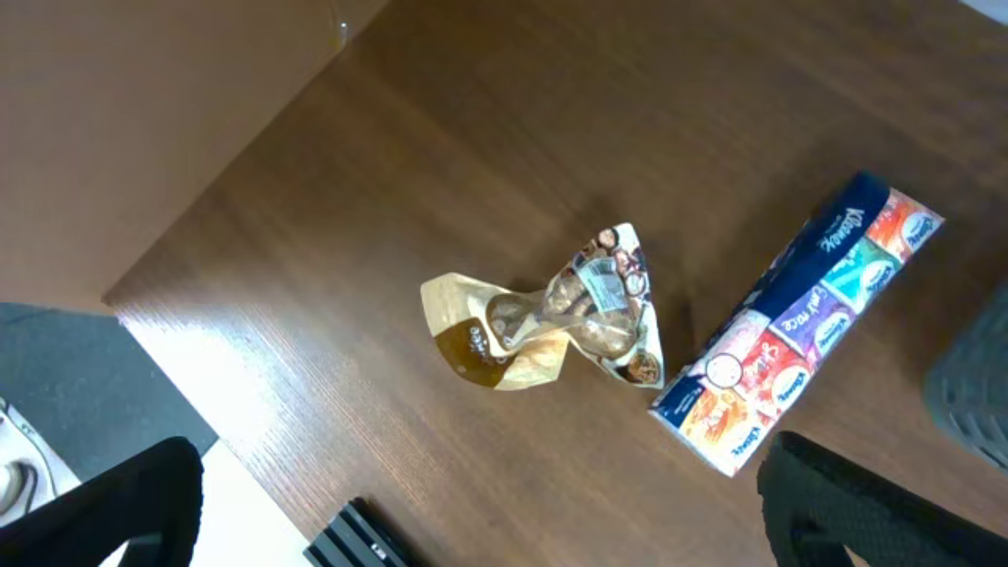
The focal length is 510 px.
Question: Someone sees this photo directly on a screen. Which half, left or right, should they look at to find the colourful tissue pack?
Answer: right

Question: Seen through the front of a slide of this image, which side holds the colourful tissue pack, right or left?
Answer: right

